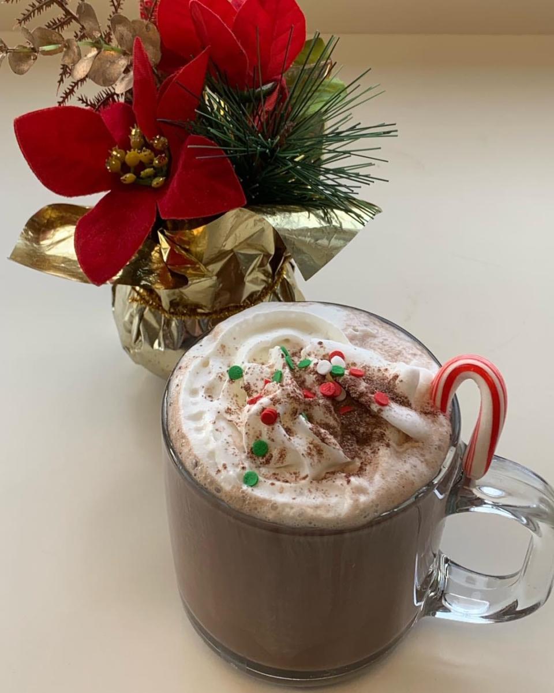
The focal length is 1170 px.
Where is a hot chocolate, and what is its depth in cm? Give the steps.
Position in the image: (304, 486)
Opposite edges: (304, 680), (307, 303)
Apparent span = √((307 − 304)² + (680 − 303)²) = 377 px
Actual span ≈ 11.3 cm
Distance = focal length × actual span ÷ apparent span = 1170 × 11.3 ÷ 377 = 35.1 cm
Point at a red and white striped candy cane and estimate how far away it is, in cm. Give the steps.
Position in the image: (486, 411)
Opposite edges: (465, 354), (486, 472)
Apparent span = √((486 − 465)² + (472 − 354)²) = 120 px
Actual span ≈ 3.6 cm
Distance = focal length × actual span ÷ apparent span = 1170 × 3.6 ÷ 120 = 35.1 cm
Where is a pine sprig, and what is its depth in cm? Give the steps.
Position in the image: (296, 139)
Opposite edges: (173, 123), (384, 160)
Apparent span = √((384 − 173)² + (160 − 123)²) = 214 px
Actual span ≈ 7.7 cm
Distance = focal length × actual span ÷ apparent span = 1170 × 7.7 ÷ 214 = 42.1 cm
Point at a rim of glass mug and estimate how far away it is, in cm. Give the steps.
Position in the image: (311, 529)
Opposite edges: (182, 475), (459, 440)
Apparent span = √((459 − 182)² + (475 − 440)²) = 279 px
Actual span ≈ 8.1 cm
Distance = focal length × actual span ÷ apparent span = 1170 × 8.1 ÷ 279 = 34.0 cm
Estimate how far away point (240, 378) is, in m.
0.362
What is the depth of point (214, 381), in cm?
36.6
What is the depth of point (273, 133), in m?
0.421
